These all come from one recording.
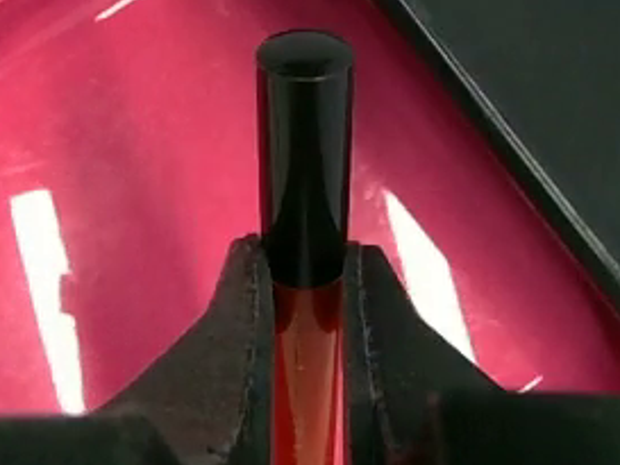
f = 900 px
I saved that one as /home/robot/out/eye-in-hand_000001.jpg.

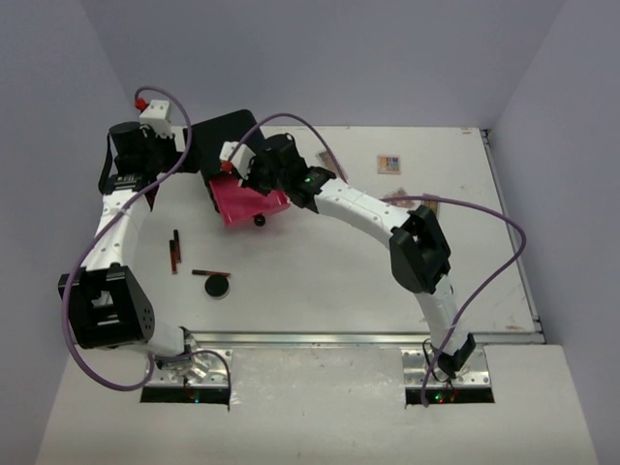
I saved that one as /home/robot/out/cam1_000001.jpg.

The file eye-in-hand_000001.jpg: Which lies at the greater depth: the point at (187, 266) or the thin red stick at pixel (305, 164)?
point at (187, 266)
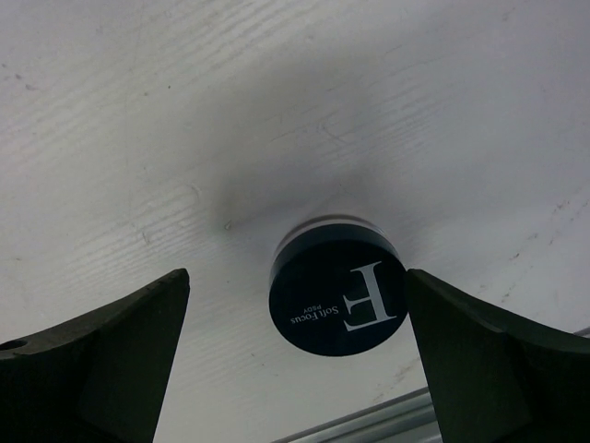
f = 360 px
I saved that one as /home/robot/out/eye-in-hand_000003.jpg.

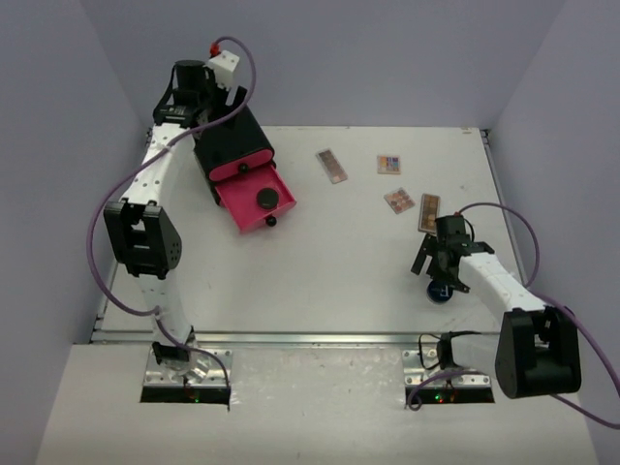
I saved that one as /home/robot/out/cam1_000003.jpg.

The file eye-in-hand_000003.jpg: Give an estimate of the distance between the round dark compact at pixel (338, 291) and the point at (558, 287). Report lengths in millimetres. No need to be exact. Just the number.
125
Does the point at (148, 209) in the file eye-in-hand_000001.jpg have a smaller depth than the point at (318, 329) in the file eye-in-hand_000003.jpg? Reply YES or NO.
NO
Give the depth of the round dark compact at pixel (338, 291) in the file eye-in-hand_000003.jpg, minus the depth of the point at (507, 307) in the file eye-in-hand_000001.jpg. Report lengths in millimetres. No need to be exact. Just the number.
-57
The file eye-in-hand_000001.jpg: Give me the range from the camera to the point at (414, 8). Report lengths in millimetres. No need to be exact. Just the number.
175
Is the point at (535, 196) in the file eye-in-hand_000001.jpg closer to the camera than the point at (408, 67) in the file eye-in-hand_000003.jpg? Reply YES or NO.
NO
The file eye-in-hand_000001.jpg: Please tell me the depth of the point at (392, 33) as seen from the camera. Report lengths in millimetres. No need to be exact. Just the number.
192
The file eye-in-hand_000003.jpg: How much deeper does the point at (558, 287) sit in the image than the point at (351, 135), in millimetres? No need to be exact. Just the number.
37
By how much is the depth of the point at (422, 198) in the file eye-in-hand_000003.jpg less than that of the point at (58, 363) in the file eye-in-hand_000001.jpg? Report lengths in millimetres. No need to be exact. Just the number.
37
